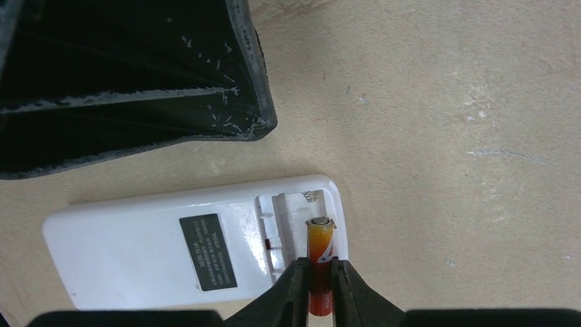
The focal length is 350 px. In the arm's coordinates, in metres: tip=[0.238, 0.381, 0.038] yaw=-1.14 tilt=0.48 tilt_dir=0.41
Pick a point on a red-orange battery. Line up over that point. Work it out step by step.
Red-orange battery: at (320, 225)
Going straight down, the gripper lands at: (321, 255)
Offset right in the picture ≈ 0.000 m
Offset up in the picture ≈ 0.017 m
Picture right, in the arm's axes = (cos(yaw), sin(yaw)) = (cos(-1.14), sin(-1.14)) = (0.418, -0.909)
Picture up, in the arm's axes = (-sin(yaw), cos(yaw)) = (0.909, 0.418)
Move = offset right · picture right + offset up · picture up = 0.000 · (0.418, -0.909) + 0.017 · (0.909, 0.418) = (0.015, 0.007) m
Goal = tip + move = (0.238, 0.381) + (0.015, 0.007) = (0.253, 0.388) m
Length of the move = √(0.015² + 0.007²) = 0.017 m
Lined up already (within 0.02 m)? 0.017 < 0.02, so yes
